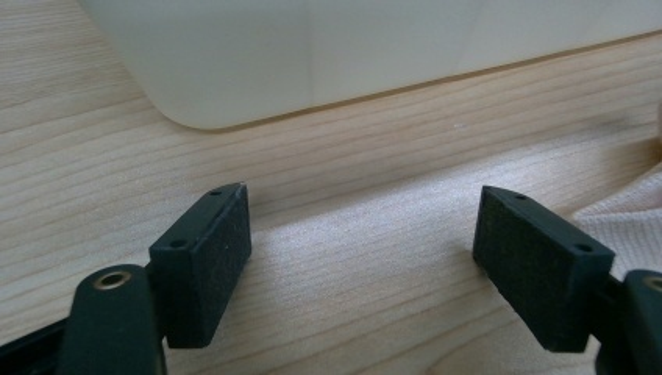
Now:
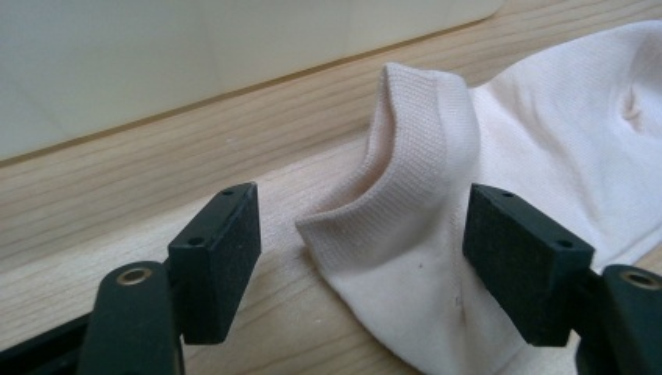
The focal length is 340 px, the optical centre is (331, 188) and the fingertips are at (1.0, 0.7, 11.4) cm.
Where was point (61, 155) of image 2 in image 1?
[295, 122]
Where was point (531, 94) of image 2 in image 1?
out of view
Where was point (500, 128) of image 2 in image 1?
out of view
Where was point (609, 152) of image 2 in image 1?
out of view
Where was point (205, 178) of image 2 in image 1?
[439, 162]
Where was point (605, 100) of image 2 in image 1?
out of view
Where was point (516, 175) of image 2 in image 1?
out of view
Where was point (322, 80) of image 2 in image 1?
[543, 72]
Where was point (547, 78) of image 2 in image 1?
out of view
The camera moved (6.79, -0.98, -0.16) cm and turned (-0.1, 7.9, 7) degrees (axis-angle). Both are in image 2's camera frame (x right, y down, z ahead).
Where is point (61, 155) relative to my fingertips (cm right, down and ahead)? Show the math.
In image 1: (295, 122)
Lens distortion: small
Without the rotation = (295, 122) rotated by (0.1, -7.9, -7) degrees = (239, 128)
Disparity in x = 239 - 61 = 178 px
Pixels from centre = 239 - 331 = -92 px
Depth = (focal length * move right - pixels from centre * move ahead) / disparity = (340 * 6.79 - (-92) * (-0.16)) / 178 = (2308.6 - 14.72) / 178 = 2293.88 / 178 = 12.9 cm
Right of the camera ~ -10.4 cm
Down from the camera ~ -1.2 cm
Offset = (right, down, depth) - fingertips = (-10.4, -1.2, 12.9) - (1.0, 0.7, 11.4) = (-11.4, -1.9, 1.5) cm
Between the fingers? no
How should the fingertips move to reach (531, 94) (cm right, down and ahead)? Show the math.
In image 1: out of view, so can't triangulate
Depth by eye ~ 12.7 cm
Right of the camera = (x - centre x) * depth / focal length = (531 - 331) * 12.7 / 340 = 7.5 cm
Down from the camera = (y - centre y) * depth / focal length = (94 - 188) * 12.7 / 340 = -3.5 cm
Offset = (right, down, depth) - fingertips = (7.5, -3.5, 12.7) - (1.0, 0.7, 11.4) = (6.5, -4.2, 1.3) cm
Between the fingers? no
